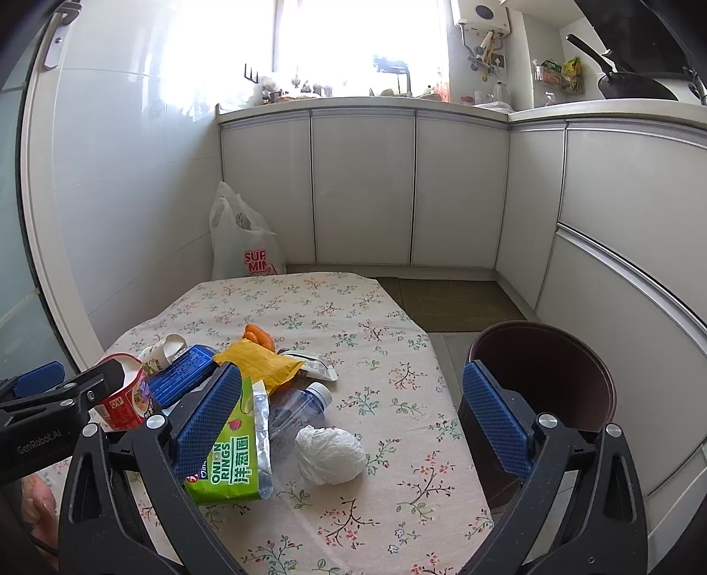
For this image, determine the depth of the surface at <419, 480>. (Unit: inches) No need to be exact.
9 inches.
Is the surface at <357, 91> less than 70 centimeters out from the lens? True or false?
False.
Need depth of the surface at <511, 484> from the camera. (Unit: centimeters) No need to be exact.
28 centimeters.
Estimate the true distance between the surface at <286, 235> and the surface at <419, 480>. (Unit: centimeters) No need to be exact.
106 centimeters.
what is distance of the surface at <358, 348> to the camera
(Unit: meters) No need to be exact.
0.42 meters.
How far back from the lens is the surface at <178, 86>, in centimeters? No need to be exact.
59 centimeters.
